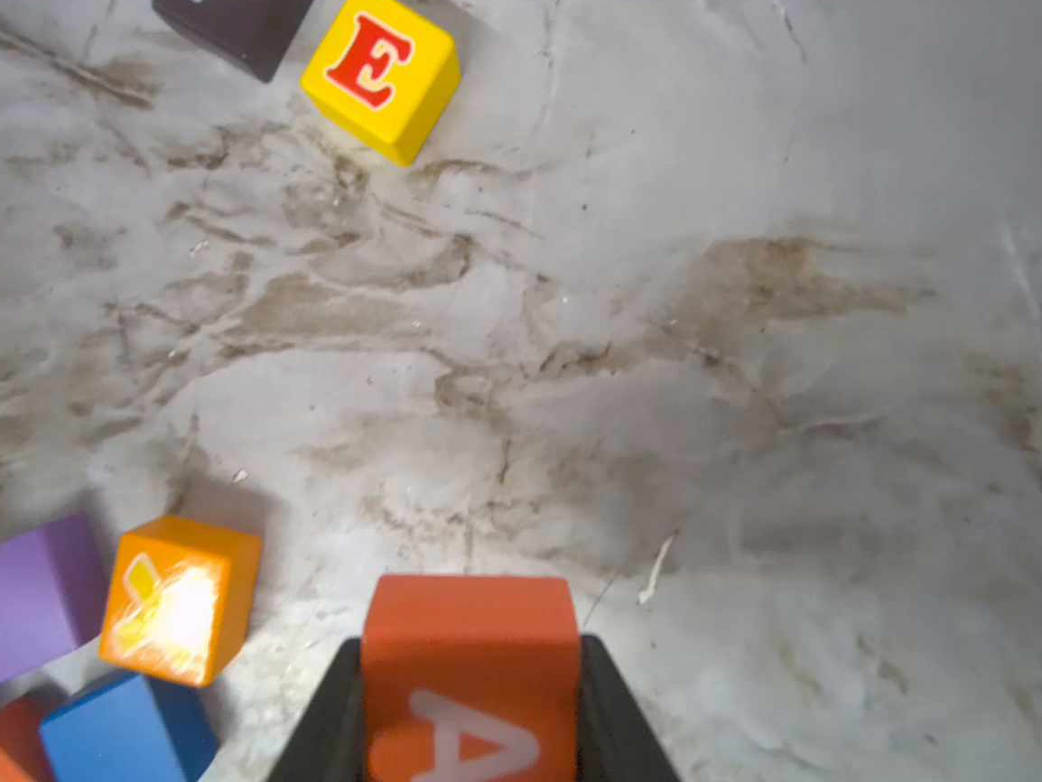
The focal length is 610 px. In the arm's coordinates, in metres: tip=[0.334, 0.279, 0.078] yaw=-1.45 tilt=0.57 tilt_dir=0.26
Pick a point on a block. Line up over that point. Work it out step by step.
Block: pixel (469, 656)
Going straight down, the gripper lands at: (476, 671)
Gap right in the picture ≈ 0.001 m
Gap up in the picture ≈ 0.008 m
Picture right, in the arm's axes = (cos(yaw), sin(yaw)) = (cos(-1.45), sin(-1.45)) = (0.121, -0.993)
Picture up, in the arm's axes = (-sin(yaw), cos(yaw)) = (0.993, 0.121)
Move = gap right × picture right + gap up × picture up = 0.001 × (0.121, -0.993) + 0.008 × (0.993, 0.121) = (0.008, 0.000) m
New position = tip + move = (0.334, 0.279) + (0.008, 0.000) = (0.342, 0.279) m
Distance to move = √(0.008² + 0.000²) = 0.008 m
Lined up to begin with (within 0.02 m)? 0.008 < 0.02, so yes
